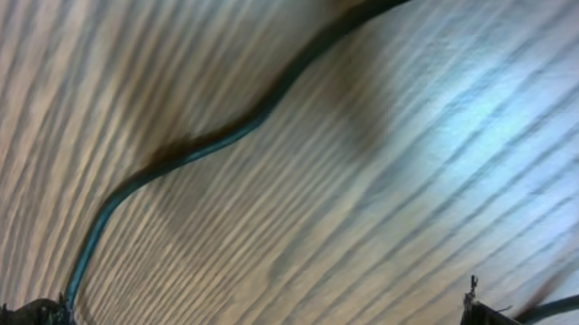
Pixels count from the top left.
**Question:** How far into the scene is point (535, 0), counting from the camera, in mm? Roughly is fine. Just the number.
**Answer:** 101

**Question:** Checking: how far is point (563, 228) from my camera right now, in mm? Roughly is fine. Just the number.
**Answer:** 138

**Question:** Could you estimate how far point (216, 169) is from the camera, in mm? Roughly is fine. Just the number.
**Answer:** 131

**Question:** What's the straight distance from point (508, 168) over to point (404, 191), in mm? Roughly is fine. Just the number.
**Answer:** 31

